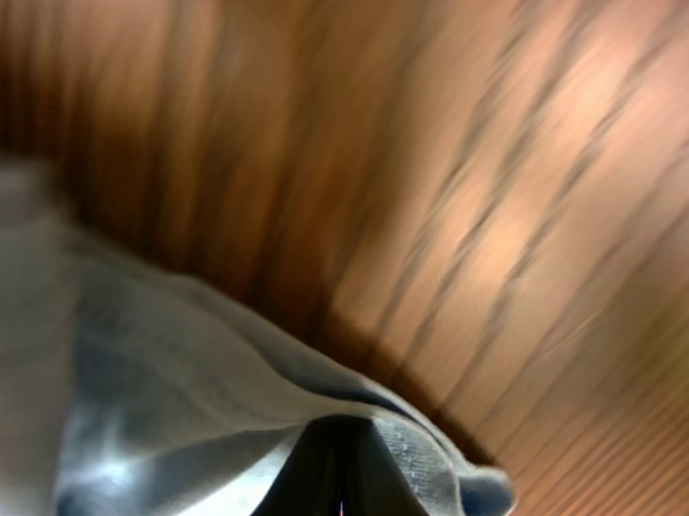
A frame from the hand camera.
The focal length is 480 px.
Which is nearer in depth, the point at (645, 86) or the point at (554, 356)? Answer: The point at (645, 86).
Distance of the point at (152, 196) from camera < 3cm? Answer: No.
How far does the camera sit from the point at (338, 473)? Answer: 7.1cm.
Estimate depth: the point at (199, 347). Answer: 8.0cm.
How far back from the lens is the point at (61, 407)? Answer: 8.2cm.
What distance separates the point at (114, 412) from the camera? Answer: 8.6cm.
